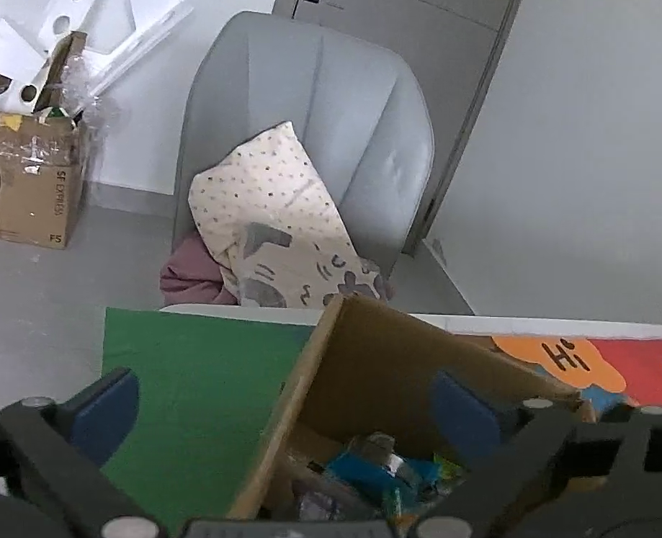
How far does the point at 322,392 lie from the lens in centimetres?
30.0

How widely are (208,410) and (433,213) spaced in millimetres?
1966

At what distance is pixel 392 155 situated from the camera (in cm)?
98.7

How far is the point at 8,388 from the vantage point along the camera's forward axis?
3.457ft

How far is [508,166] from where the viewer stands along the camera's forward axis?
1788mm

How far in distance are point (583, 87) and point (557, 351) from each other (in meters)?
1.268

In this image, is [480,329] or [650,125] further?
[650,125]

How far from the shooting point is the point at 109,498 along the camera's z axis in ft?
0.213

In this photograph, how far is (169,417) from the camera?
0.297 m

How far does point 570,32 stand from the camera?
59.60 inches

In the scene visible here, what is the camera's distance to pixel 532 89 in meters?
1.686

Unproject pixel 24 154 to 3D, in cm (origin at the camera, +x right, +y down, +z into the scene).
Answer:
(-85.8, -31.8, 130.9)

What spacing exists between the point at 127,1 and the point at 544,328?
1.506 meters

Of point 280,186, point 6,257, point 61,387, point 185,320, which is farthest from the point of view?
point 6,257

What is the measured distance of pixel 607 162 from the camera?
54.02 inches

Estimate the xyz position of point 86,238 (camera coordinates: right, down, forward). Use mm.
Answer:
(-794, -95, 1621)

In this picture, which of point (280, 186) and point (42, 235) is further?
point (42, 235)

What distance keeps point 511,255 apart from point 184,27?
1.297 meters

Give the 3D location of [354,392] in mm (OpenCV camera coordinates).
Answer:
(13, 69, 296)

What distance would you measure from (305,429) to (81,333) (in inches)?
45.91

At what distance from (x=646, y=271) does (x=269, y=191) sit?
98.4 cm

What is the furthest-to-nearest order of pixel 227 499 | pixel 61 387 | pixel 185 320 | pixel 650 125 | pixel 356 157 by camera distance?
pixel 650 125, pixel 61 387, pixel 356 157, pixel 185 320, pixel 227 499
